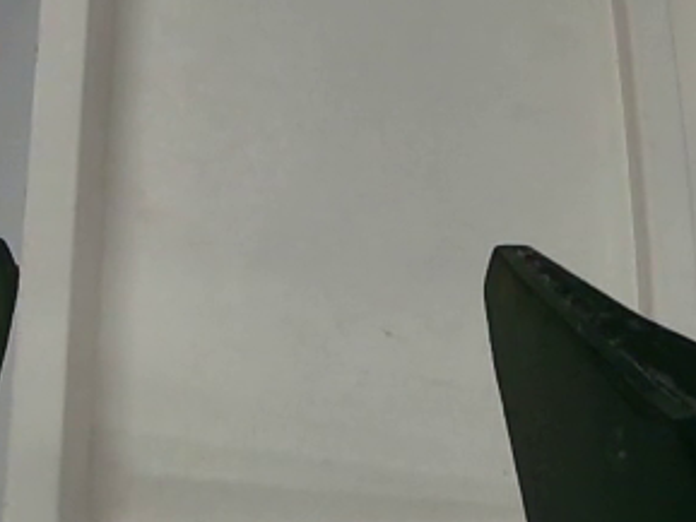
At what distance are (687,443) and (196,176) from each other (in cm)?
23.0

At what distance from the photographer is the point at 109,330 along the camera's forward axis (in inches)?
10.93

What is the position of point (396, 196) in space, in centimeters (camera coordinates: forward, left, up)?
(29.7, -1.5, 2.1)

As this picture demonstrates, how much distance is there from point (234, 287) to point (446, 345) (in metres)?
0.066

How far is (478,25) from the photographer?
0.308 metres

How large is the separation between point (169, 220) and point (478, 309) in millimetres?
98

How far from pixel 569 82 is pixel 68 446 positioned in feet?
0.620

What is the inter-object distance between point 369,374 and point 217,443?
4.9cm

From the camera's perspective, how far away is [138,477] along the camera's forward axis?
0.893ft

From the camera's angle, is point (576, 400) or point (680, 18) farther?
point (680, 18)

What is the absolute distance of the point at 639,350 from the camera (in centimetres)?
10.1

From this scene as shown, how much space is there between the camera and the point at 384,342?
0.289 meters

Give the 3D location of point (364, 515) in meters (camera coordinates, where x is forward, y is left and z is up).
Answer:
(0.274, -0.004, -0.071)

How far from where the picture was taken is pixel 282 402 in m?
0.283

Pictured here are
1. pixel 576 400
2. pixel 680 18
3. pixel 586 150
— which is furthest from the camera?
pixel 680 18

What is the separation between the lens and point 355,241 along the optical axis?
0.964 ft

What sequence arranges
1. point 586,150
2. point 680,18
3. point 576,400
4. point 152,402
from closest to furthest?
point 576,400
point 152,402
point 586,150
point 680,18

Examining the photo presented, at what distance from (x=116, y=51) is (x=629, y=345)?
226 millimetres

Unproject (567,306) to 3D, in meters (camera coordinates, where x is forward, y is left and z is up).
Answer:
(0.115, -0.026, -0.005)

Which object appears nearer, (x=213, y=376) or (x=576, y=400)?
(x=576, y=400)

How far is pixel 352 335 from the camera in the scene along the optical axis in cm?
28.8

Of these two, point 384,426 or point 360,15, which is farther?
point 360,15

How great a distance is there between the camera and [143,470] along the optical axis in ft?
0.895
